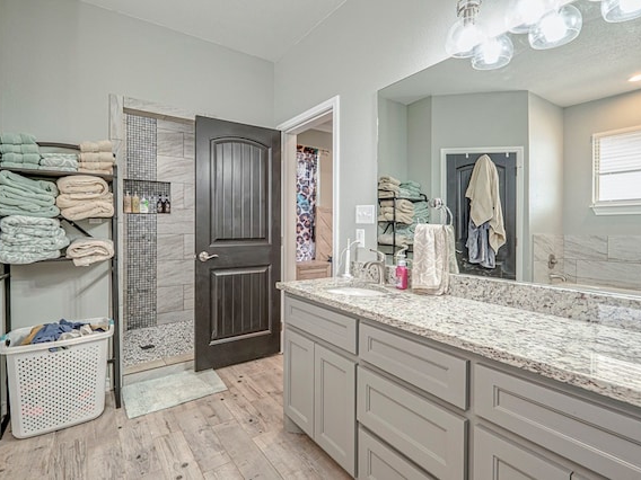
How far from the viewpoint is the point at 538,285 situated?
4.73ft

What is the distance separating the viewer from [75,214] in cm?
208

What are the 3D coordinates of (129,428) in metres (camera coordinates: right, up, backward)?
(-1.16, -1.14, -2.01)

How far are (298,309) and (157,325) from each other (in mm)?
2933

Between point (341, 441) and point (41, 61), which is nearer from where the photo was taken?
point (341, 441)

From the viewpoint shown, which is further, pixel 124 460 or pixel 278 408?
pixel 278 408

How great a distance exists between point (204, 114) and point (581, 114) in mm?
2605

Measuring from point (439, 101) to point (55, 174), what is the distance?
2.31 metres

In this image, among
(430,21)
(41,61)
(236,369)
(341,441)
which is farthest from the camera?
(236,369)

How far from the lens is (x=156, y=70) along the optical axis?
2.64m

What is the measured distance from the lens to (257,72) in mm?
3204

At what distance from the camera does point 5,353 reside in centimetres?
179

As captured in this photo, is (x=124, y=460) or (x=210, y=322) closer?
(x=124, y=460)

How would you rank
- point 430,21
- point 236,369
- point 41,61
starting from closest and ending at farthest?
point 430,21 < point 41,61 < point 236,369

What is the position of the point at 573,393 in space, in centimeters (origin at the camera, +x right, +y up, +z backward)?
(60, -37, -83)

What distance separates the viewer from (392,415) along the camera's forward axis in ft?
4.26

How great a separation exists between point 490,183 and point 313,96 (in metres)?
1.69

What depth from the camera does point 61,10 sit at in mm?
2266

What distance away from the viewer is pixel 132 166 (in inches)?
152

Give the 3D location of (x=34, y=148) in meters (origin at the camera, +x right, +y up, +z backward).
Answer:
(-1.72, 0.55, -1.97)

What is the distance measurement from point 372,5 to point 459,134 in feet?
3.69

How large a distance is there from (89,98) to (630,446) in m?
3.18

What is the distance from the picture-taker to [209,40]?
2.87 m
